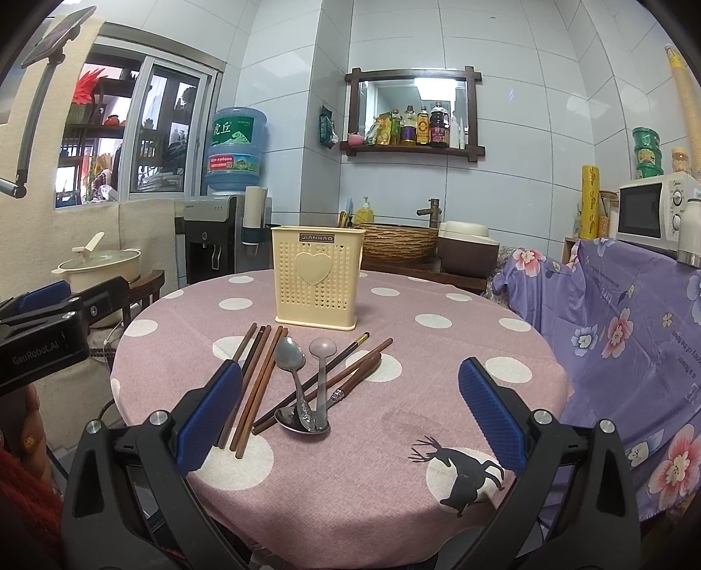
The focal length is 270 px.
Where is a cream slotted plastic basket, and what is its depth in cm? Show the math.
Location: (317, 262)
Endpoints: (312, 325), (318, 227)
Size in pixels = √((318 - 312)² + (325 - 227)²) = 98 px
Actual size ≈ 15.6 cm
Depth = focal length × actual size / size in pixels = 270 × 15.6 / 98 = 43.0 cm
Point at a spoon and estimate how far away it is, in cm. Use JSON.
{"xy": [322, 349], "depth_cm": 33.8}
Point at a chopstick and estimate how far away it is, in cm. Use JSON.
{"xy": [252, 408], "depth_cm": 22.2}
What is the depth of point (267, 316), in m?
0.455
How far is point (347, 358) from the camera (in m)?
0.337
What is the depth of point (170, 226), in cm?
100.5
